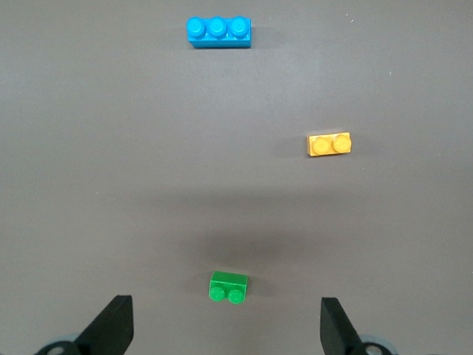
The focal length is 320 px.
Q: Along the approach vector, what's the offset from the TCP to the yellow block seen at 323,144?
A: 13.0 inches
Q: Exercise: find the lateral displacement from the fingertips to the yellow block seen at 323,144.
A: Right by 4.9 inches
